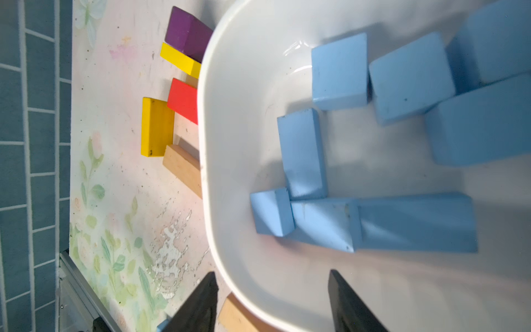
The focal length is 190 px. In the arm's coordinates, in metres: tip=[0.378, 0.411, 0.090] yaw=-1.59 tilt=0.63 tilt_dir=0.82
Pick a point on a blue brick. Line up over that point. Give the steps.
Blue brick: pixel (299, 128)
Spot straight below the gripper: (299, 244)
Error right in the picture: about -0.001 m
Error up in the picture: about 0.078 m
Picture right, in the arm's axes = (cos(yaw), sin(yaw)) = (cos(-1.59), sin(-1.59)) = (-0.019, -1.000)
Picture up, in the arm's axes = (-sin(yaw), cos(yaw)) = (1.000, -0.019)
Move = error right * picture right + error up * picture up = -0.001 * (-0.019, -1.000) + 0.078 * (1.000, -0.019) = (0.078, 0.000) m
Goal = tip + move = (0.378, 0.411) + (0.078, 0.000) = (0.456, 0.411) m
Distance to move = sqrt(0.078^2 + 0.000^2) = 0.078 m
Lined up before moving (within 0.02 m)? 0.078 >= 0.02, so no
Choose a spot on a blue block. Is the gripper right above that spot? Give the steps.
Blue block: pixel (412, 81)
Spot straight below the gripper: (299, 244)
Error right in the picture: about 0.060 m
Error up in the picture: about 0.093 m
Picture right, in the arm's axes = (cos(yaw), sin(yaw)) = (cos(-1.59), sin(-1.59)) = (-0.019, -1.000)
Picture up, in the arm's axes = (-sin(yaw), cos(yaw)) = (1.000, -0.019)
Move = error right * picture right + error up * picture up = 0.060 * (-0.019, -1.000) + 0.093 * (1.000, -0.019) = (0.092, -0.062) m
Goal = tip + move = (0.378, 0.411) + (0.092, -0.062) = (0.470, 0.349) m
Distance to move = sqrt(0.092^2 + (-0.062)^2) = 0.111 m
Lined up (within 0.02 m)? 0.111 >= 0.02, so no
